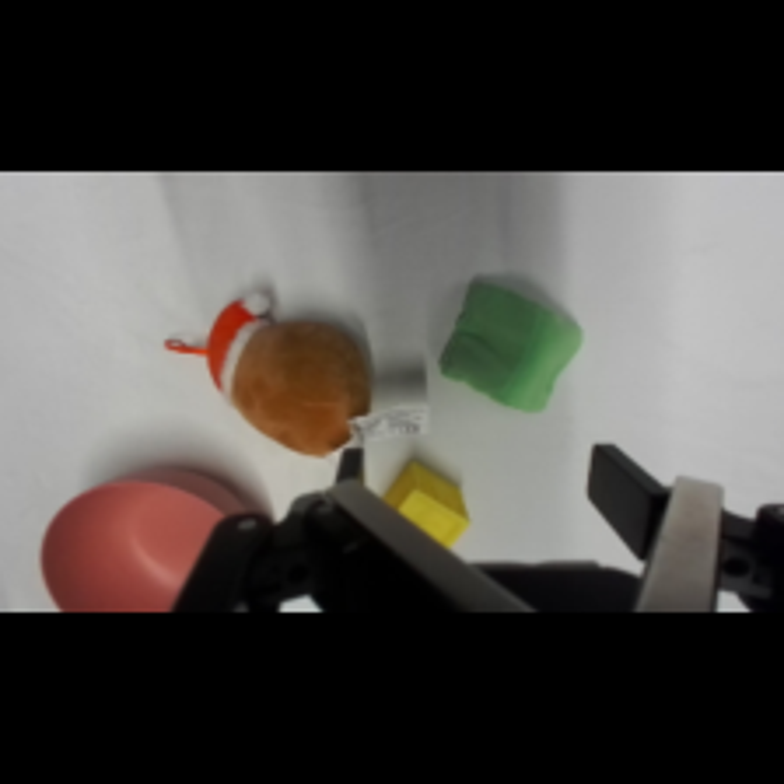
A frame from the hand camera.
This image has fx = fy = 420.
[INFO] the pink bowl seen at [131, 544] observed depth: 15 inches.
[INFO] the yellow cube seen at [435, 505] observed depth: 13 inches.
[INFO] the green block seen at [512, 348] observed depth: 12 inches.
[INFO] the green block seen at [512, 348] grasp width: 3 inches.
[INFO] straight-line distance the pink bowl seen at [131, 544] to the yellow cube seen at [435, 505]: 11 inches.
